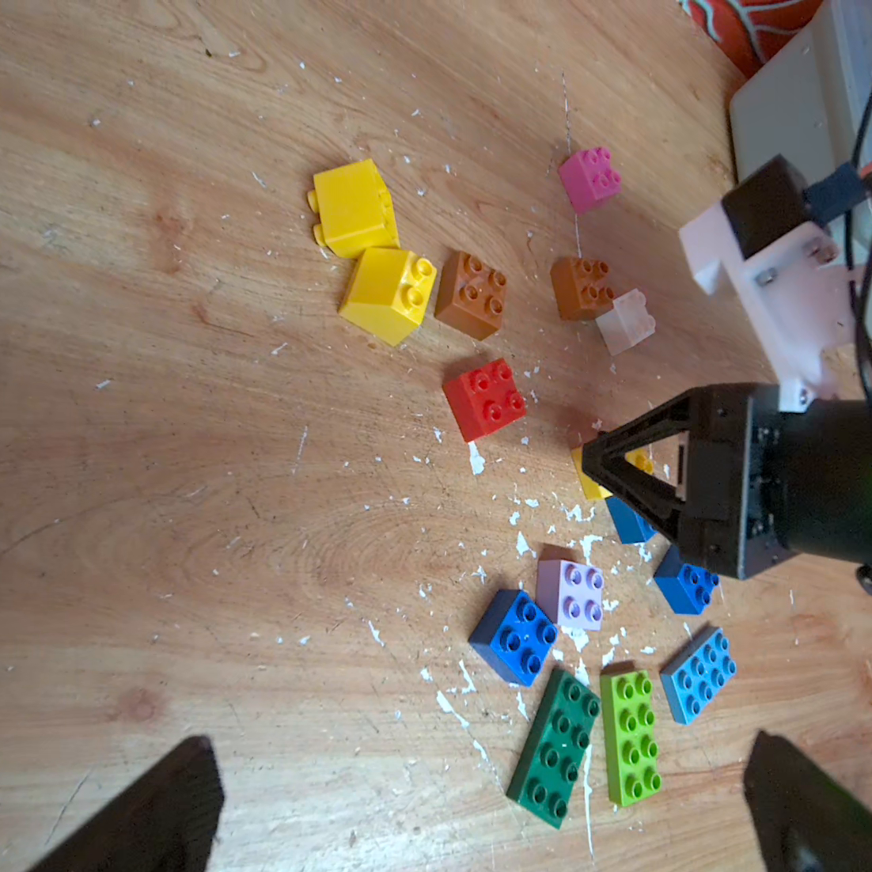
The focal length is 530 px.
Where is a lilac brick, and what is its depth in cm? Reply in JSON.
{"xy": [567, 581], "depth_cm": 28.5}
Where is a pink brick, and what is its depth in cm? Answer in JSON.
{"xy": [589, 176], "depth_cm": 35.8}
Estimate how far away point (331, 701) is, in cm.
22.4
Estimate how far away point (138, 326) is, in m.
0.207
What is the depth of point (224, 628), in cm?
20.6
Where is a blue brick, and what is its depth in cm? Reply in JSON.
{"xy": [514, 635], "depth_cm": 25.7}
